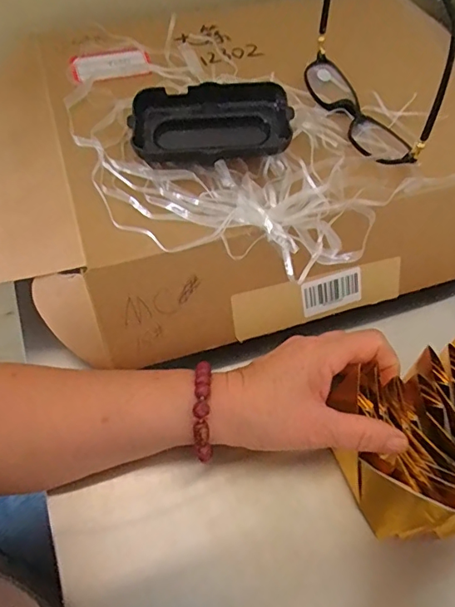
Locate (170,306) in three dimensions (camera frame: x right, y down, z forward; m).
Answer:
(-0.040, 0.002, 0.337)

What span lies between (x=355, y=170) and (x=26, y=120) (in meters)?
0.254

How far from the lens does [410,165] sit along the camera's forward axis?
35.0 centimetres

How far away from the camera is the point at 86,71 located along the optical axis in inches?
15.28

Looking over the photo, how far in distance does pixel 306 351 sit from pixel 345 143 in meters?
0.168

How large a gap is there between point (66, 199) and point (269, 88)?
163 millimetres

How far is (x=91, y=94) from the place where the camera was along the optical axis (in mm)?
375

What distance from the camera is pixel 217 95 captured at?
348mm

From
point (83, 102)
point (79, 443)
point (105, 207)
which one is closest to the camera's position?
point (79, 443)

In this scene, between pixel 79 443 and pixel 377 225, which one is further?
pixel 377 225

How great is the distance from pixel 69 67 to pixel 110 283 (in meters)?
0.199

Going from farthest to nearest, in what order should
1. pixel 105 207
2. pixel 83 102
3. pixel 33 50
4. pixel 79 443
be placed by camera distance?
pixel 33 50, pixel 83 102, pixel 105 207, pixel 79 443

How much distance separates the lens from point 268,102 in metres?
0.347

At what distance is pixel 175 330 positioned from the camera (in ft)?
1.135

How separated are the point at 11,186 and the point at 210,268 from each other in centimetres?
16.9

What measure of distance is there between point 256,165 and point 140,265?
113mm

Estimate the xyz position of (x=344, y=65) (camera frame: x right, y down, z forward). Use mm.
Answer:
(99, -200, 405)

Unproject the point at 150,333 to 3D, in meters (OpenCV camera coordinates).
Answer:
(-0.055, 0.021, 0.342)

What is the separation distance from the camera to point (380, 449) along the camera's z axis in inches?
12.02

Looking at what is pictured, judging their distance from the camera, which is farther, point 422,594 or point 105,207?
point 422,594

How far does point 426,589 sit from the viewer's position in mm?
382

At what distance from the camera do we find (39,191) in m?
0.350

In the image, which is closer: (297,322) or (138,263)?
(138,263)
